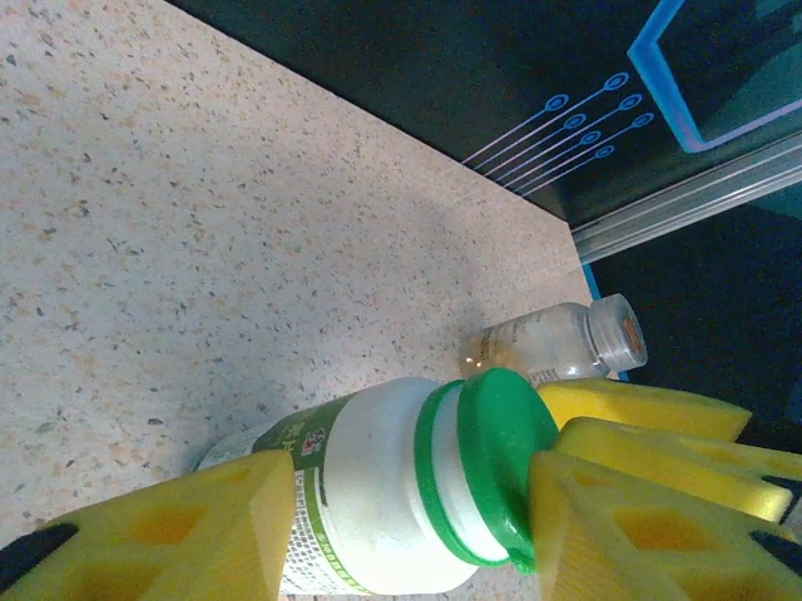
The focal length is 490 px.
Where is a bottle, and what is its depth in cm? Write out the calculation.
Position in the image: (569, 341)
Endpoints: (460, 360), (641, 330)
Size in pixels = √((641 − 460)² + (360 − 330)²) = 183 px
True size ≈ 10.1 cm
Distance from the camera = focal length × true size ÷ size in pixels = 490 × 10.1 ÷ 183 = 27.0 cm
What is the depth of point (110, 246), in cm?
16.0
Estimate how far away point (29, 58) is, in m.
0.160
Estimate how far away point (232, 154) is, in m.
0.214
